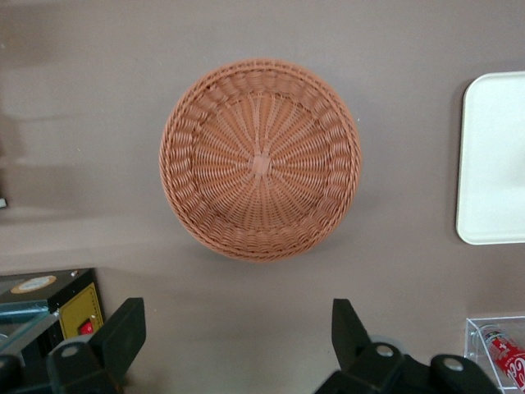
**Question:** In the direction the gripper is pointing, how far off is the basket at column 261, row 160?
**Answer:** roughly 35.8 cm

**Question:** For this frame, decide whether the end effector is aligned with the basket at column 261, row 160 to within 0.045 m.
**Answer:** no

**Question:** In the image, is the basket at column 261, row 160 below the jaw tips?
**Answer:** no

